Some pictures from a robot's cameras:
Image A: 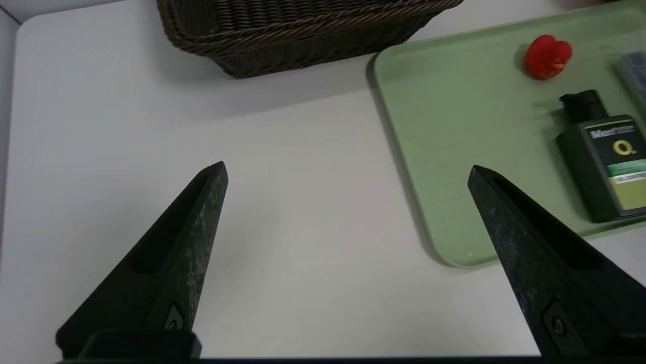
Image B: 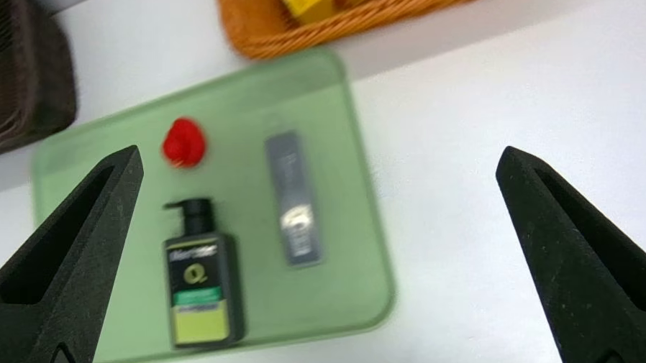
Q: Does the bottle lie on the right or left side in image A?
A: right
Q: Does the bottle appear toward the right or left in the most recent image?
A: left
